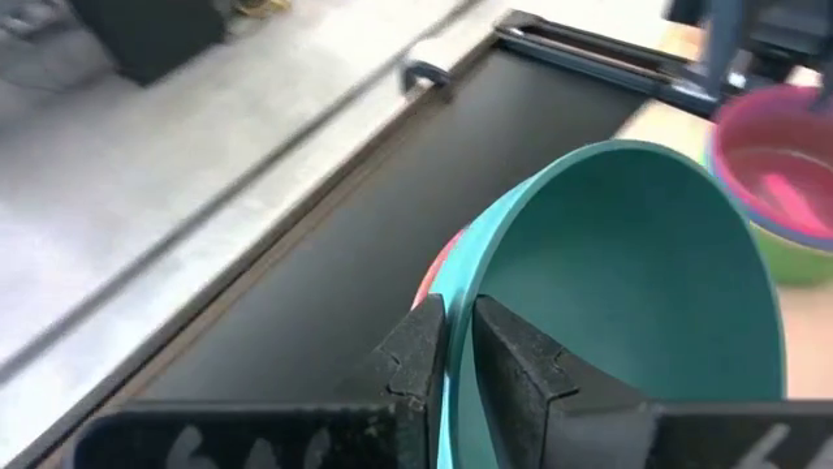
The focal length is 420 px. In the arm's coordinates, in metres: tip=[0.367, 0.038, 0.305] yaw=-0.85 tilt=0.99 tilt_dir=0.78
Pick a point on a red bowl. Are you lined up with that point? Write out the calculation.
Red bowl: pixel (773, 137)
Where the gripper would land if lowered vertically: (458, 312)
Gap right in the image ≈ 0.209 m
Gap up in the image ≈ 0.162 m
Image right, in the arm's axes = (cos(yaw), sin(yaw)) = (cos(-0.85), sin(-0.85)) = (0.660, -0.751)
Image up, in the arm's axes = (-sin(yaw), cos(yaw)) = (0.751, 0.660)
Move = gap right * image right + gap up * image up = 0.209 * (0.660, -0.751) + 0.162 * (0.751, 0.660) = (0.260, -0.050) m
New position = tip + move = (0.367, 0.038) + (0.260, -0.050) = (0.627, -0.012) m
Length of the move = sqrt(0.260^2 + (-0.050)^2) = 0.265 m
Lined up (within 0.02 m)? 0.265 >= 0.02, so no
